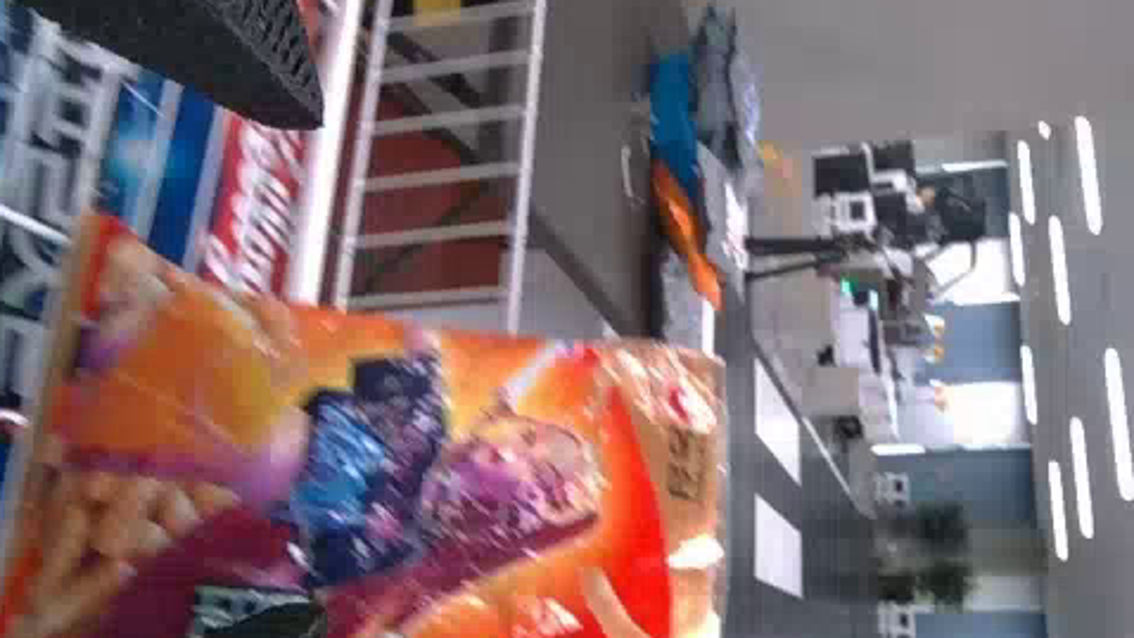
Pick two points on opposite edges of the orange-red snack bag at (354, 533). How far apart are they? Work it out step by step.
True size ≈ 20.8 cm
Edge pixels: (27, 484), (722, 588)
Apparent size = √((722 - 27)² + (588 - 484)²) = 703 px
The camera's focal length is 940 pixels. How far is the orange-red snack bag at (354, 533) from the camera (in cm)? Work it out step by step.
Distance = focal length · true size / apparent size = 940 · 20.8 / 703 = 27.8 cm
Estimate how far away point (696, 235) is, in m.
1.476
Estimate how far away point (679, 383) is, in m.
0.334
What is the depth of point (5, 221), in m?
0.325
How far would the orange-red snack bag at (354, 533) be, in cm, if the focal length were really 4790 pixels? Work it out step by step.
Distance = focal length · true size / apparent size = 4790 · 20.8 / 703 = 141.7 cm
